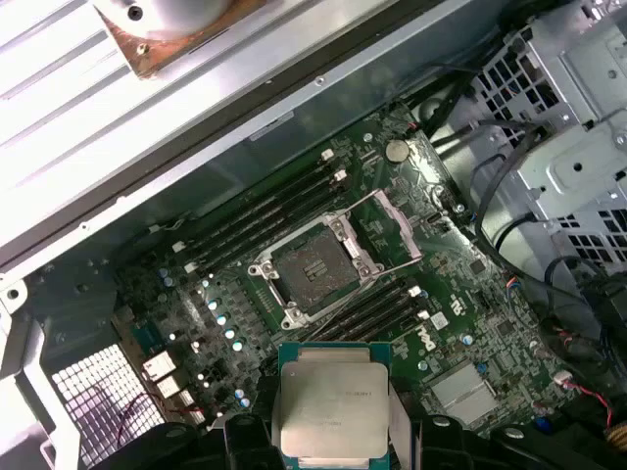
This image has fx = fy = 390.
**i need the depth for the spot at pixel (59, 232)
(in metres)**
0.192 m.

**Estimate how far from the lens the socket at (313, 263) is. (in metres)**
0.337 m.

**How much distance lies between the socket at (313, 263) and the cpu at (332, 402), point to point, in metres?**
0.190 m.

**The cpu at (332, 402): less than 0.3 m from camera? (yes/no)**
Yes.

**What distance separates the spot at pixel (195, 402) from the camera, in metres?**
0.327 m.

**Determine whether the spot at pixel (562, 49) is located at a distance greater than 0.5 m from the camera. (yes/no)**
No.

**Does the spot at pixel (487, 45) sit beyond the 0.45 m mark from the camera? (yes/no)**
No.

